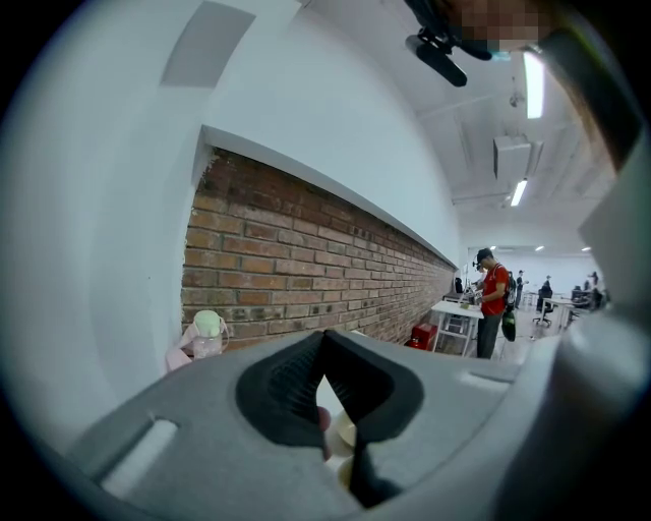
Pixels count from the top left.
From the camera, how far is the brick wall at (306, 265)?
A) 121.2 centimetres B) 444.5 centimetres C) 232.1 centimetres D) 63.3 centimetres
D
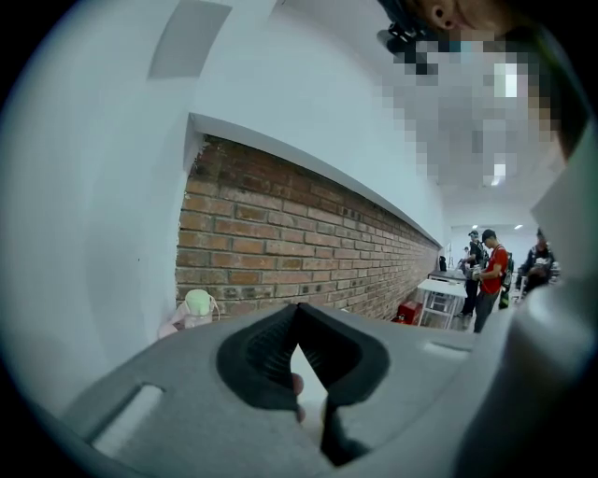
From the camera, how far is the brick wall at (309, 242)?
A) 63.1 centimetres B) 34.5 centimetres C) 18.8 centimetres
A
